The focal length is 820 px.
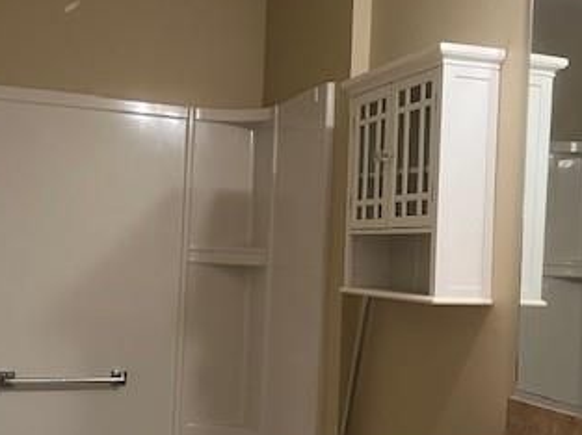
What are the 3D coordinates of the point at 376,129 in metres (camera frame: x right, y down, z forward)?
(0.23, -0.24, 2.22)

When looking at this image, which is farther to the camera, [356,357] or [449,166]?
[356,357]

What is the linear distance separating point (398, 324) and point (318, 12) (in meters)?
1.23

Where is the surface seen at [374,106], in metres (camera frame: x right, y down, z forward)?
(0.23, -0.30, 2.25)

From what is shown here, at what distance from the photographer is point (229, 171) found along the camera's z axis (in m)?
3.43

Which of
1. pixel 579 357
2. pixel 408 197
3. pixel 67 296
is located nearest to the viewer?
pixel 579 357

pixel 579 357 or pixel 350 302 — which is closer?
pixel 579 357

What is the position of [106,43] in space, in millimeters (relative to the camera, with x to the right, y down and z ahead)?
(-743, -699, 3301)

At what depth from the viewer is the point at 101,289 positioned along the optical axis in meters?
3.24

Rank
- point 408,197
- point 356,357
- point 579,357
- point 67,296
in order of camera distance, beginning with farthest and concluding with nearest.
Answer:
point 67,296 → point 356,357 → point 408,197 → point 579,357

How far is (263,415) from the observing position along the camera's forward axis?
10.4 feet

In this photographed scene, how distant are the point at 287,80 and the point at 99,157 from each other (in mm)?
805

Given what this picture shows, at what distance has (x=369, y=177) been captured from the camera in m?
2.25

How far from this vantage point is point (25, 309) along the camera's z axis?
3.13 meters

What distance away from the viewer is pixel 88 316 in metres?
3.22

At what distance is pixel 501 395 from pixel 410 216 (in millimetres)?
479

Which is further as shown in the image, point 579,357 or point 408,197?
point 408,197

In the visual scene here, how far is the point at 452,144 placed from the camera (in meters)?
1.94

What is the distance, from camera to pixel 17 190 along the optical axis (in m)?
3.14

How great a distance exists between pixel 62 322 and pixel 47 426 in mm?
408

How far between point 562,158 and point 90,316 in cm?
206

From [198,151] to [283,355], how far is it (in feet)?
3.09

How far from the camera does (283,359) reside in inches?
118
